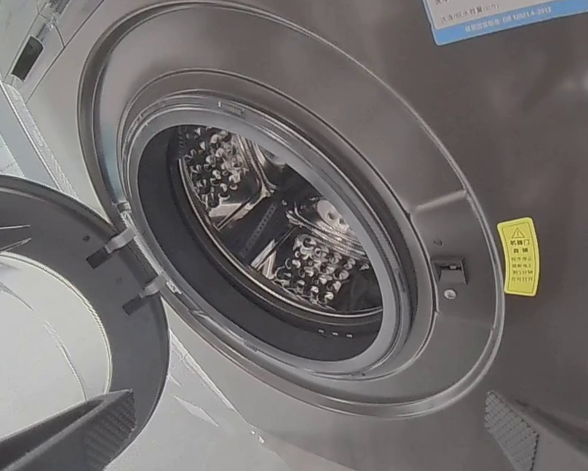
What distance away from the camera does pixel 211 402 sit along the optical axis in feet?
2.780

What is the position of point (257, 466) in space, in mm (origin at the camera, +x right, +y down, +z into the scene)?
(-71, 440, 661)

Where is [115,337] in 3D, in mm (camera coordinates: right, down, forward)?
(-232, 134, 462)

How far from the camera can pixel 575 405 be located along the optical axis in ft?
0.754

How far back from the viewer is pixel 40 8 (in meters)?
0.267

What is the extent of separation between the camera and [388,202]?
0.227 m

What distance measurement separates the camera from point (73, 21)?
0.264 m

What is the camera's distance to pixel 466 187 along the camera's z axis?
0.184 meters

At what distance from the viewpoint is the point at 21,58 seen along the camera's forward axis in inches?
13.63

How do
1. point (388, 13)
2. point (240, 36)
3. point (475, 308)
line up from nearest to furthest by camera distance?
point (388, 13)
point (240, 36)
point (475, 308)

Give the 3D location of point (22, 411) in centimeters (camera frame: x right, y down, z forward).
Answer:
(-33.7, 22.3, 39.0)

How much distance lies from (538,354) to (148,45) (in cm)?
35.2

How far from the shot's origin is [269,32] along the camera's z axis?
0.190 m

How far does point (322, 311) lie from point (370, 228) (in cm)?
25.8

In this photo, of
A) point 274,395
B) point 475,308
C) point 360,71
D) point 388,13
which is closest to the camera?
point 388,13

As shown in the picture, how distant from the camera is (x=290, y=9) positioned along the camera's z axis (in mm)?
172

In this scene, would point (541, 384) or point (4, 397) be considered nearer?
point (541, 384)

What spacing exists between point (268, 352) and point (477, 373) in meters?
0.256

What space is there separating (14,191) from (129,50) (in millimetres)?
240

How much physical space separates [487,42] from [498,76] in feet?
0.051

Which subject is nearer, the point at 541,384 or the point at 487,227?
the point at 487,227

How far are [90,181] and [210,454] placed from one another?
1.965 ft

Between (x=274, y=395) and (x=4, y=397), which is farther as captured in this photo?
(x=274, y=395)
